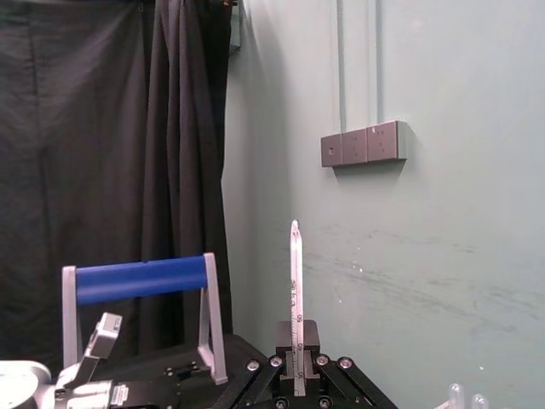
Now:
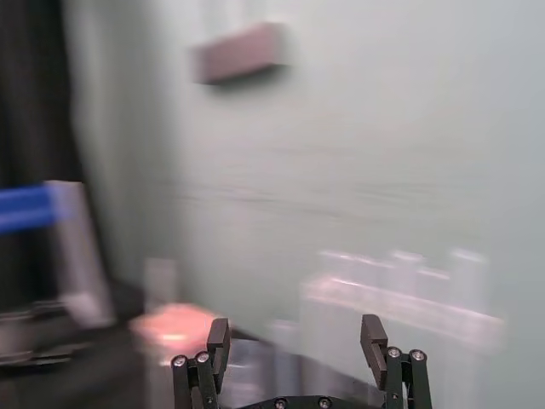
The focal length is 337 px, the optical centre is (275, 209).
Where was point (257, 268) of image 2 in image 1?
[364, 347]
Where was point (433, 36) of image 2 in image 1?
out of view
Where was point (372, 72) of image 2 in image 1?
[501, 175]
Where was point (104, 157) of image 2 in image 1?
[230, 216]
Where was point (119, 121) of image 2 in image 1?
[247, 188]
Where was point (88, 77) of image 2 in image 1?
[227, 149]
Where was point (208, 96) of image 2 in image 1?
[329, 178]
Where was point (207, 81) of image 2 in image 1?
[329, 165]
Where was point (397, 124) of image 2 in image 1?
[530, 229]
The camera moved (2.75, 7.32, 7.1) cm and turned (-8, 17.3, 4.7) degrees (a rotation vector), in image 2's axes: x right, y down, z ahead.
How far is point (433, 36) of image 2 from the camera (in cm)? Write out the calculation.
In image 1: out of view, so can't triangulate
Estimated depth ≈ 54.4 cm
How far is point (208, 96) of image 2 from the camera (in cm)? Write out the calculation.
In image 1: (329, 178)
Lens distortion: small
Without the rotation = (329, 178) rotated by (8, -17.3, -4.7) degrees = (222, 129)
Parallax in y = 129 - 96 = 33 px
Pixels from centre = 129 - 209 = -80 px
Depth = (focal length · move down - pixels from centre · move ahead) / parallax = (337 · 7.32 - (-80) · 7.1) / 33 = (2466.84 - (-568)) / 33 = 3034.84 / 33 = 92.0 cm
